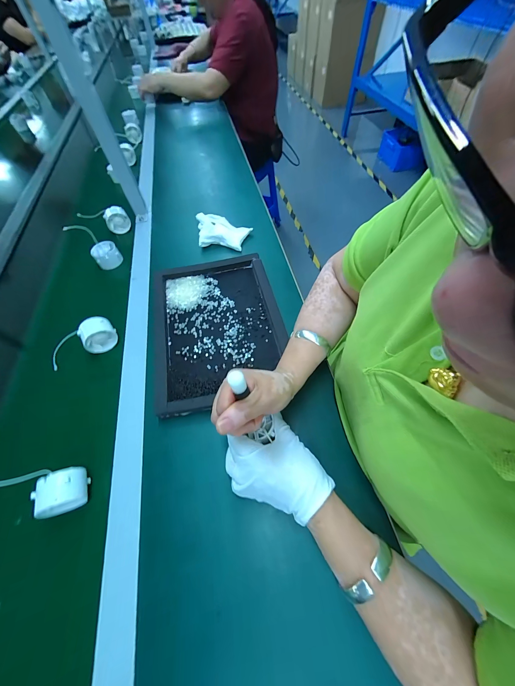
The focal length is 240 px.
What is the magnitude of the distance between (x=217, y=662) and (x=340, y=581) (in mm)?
199

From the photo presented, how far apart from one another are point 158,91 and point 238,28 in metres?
0.37

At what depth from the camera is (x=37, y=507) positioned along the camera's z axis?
0.894 ft

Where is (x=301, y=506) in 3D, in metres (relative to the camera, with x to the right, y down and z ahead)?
(0.046, 0.174, 0.259)

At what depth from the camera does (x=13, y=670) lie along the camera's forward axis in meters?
0.29

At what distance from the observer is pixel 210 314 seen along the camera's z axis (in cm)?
44.3

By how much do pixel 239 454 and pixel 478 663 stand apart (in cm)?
23.8

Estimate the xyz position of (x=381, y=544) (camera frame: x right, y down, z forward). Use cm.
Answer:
(12.5, 20.3, 24.5)

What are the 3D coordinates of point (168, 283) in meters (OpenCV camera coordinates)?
(-0.178, -0.119, 0.489)

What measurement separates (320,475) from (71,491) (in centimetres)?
28.8

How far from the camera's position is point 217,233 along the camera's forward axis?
1.827ft

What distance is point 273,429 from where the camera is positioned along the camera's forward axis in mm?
314

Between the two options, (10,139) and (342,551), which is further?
(10,139)

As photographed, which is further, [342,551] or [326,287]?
[326,287]

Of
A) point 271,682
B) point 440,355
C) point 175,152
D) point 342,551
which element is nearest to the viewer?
point 440,355

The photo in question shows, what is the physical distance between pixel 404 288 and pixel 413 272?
1.4 cm

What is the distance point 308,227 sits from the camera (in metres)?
1.80

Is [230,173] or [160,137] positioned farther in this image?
[160,137]

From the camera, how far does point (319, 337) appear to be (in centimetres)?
33.8

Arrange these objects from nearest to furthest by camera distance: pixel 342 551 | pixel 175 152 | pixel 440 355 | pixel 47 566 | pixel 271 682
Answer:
pixel 440 355 → pixel 342 551 → pixel 271 682 → pixel 47 566 → pixel 175 152

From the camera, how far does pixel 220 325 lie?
431 millimetres

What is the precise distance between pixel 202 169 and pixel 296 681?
107.2cm

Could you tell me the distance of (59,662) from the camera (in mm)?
301
